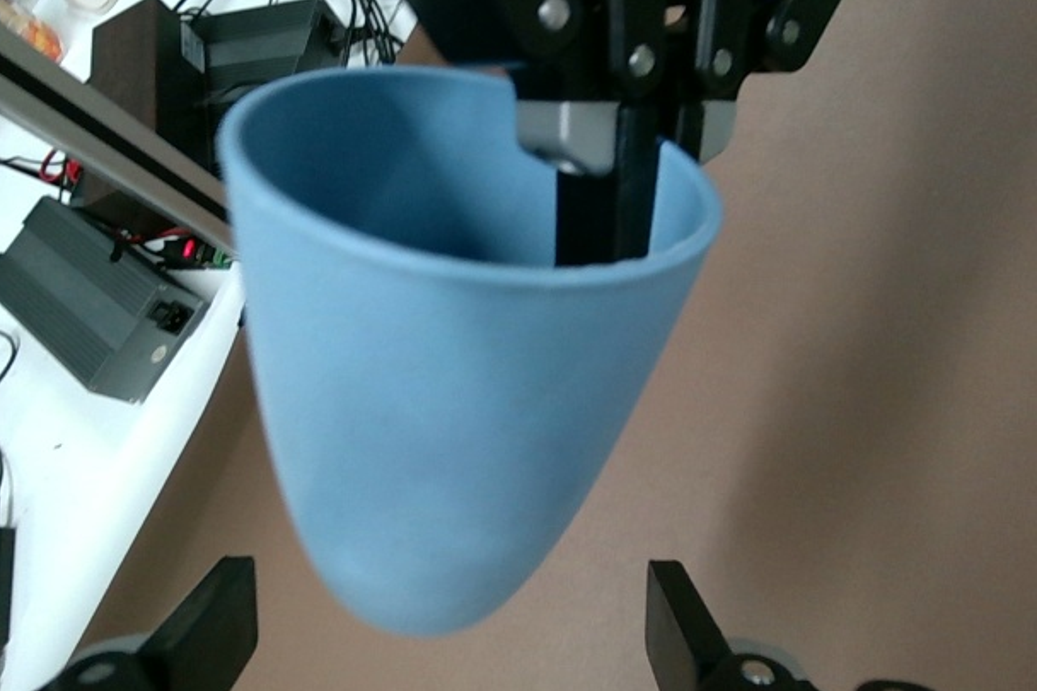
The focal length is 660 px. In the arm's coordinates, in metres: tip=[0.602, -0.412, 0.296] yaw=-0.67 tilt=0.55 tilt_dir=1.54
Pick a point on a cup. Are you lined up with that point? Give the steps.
Cup: pixel (451, 379)
Going straight down, the gripper lands at: (455, 573)
Gap right in the image ≈ 0.026 m
Gap up in the image ≈ 0.031 m
Image right, in the arm's axes = (cos(yaw), sin(yaw)) = (cos(-0.67), sin(-0.67)) = (0.784, -0.621)
Image up, in the arm's axes = (-sin(yaw), cos(yaw)) = (0.621, 0.784)
Move = gap right · image right + gap up · image up = 0.026 · (0.784, -0.621) + 0.031 · (0.621, 0.784) = (0.040, 0.008) m
Goal = tip + move = (0.602, -0.412) + (0.040, 0.008) = (0.642, -0.404) m
Distance to move = √(0.040² + 0.008²) = 0.041 m
Lined up (within 0.02 m)? 0.041 ≥ 0.02, so no
